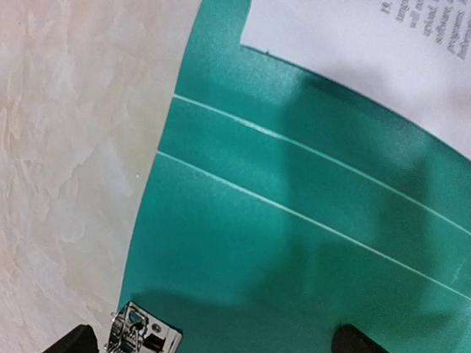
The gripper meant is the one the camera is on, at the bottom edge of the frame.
How far do the fingertips need to slide left or right to match up with the metal clip located at 142,344?
left: 35 mm

up or down in the cam view to aim at the metal clip located at 142,344
down

How far is the metal clip located at 142,344 in front of your fingers, counting only the gripper's forward direction?
19 mm

